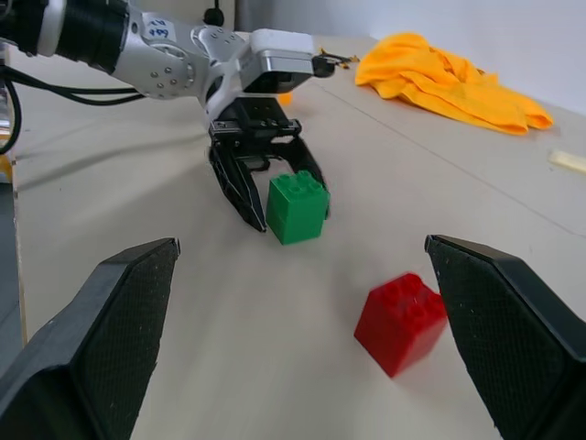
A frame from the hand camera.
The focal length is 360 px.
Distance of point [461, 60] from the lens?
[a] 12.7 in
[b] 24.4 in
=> b
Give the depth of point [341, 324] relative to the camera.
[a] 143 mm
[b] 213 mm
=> b
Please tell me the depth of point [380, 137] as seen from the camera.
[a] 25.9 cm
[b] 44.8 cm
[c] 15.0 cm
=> b
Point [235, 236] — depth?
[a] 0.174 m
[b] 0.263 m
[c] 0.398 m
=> b
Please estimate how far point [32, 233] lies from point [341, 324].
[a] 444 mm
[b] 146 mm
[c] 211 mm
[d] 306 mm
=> c
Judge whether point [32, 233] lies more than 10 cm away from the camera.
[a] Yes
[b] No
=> a
